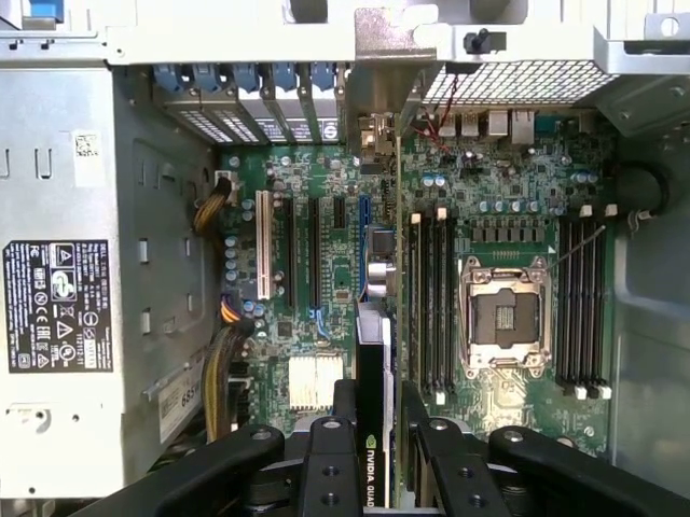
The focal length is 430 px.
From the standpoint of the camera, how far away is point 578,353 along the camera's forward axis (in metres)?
0.353

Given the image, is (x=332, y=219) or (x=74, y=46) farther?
(x=332, y=219)

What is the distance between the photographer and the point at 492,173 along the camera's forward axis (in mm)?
344

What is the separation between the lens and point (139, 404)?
225mm

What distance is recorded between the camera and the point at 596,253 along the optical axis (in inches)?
13.75

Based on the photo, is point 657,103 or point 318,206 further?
point 318,206

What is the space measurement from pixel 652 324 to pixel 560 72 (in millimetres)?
202

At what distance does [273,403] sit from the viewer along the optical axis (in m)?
0.356

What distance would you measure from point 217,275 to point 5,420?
16.5cm

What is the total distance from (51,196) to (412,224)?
0.772 feet

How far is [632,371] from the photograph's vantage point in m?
0.333

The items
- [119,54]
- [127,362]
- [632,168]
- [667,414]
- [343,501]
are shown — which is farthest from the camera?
[632,168]

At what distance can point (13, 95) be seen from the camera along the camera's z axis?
19.5 cm

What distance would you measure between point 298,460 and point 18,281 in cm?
17.9

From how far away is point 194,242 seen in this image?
0.992ft

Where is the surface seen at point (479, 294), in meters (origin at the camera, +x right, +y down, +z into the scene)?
(0.109, 0.026, 0.348)

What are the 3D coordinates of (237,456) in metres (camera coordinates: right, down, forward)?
(-0.025, 0.044, 0.097)

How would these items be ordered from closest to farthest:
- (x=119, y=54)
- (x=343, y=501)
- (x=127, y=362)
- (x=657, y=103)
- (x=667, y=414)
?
(x=343, y=501) < (x=119, y=54) < (x=127, y=362) < (x=657, y=103) < (x=667, y=414)

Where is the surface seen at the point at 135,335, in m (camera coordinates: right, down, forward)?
(-0.109, 0.037, 0.219)

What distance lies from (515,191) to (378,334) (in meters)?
0.247

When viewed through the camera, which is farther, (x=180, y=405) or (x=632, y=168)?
(x=632, y=168)

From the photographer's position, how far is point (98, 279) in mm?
203

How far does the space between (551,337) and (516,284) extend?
0.054 m
